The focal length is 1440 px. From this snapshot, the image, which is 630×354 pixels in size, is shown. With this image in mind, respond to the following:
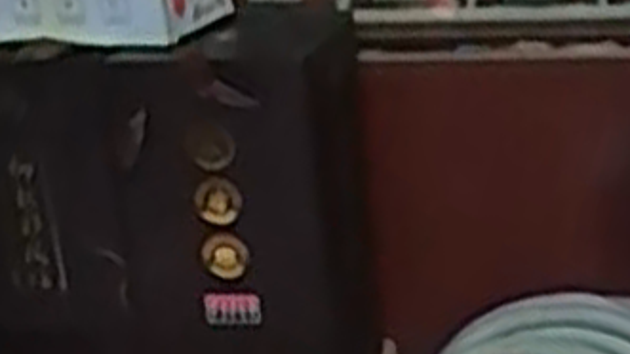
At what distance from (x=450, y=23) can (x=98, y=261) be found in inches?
15.06

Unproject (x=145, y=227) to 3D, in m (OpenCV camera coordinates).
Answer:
(-0.144, 0.043, 1.260)

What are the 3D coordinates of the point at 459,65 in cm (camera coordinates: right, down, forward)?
(13.4, -10.4, 133.8)

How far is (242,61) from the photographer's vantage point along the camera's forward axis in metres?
1.214

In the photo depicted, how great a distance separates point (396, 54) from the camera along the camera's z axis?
135.6 cm

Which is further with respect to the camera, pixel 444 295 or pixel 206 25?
pixel 444 295

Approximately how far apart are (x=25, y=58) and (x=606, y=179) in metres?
0.527

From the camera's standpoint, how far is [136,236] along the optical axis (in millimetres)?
1267

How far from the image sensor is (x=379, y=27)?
134.9cm

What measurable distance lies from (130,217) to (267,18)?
0.217 metres

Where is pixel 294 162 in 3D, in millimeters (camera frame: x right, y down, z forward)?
(-17, -12, 1208)

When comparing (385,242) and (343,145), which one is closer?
(343,145)

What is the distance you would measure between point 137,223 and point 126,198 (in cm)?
2.7

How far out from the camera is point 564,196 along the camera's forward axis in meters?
1.352

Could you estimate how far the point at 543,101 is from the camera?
1.319 metres

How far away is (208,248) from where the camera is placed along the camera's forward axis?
1.259m

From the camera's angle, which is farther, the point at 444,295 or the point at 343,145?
the point at 444,295

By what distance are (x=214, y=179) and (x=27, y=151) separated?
6.68 inches

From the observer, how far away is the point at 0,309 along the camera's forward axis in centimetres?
134.8

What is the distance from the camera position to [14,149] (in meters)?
1.269

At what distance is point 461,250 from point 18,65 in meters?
0.449
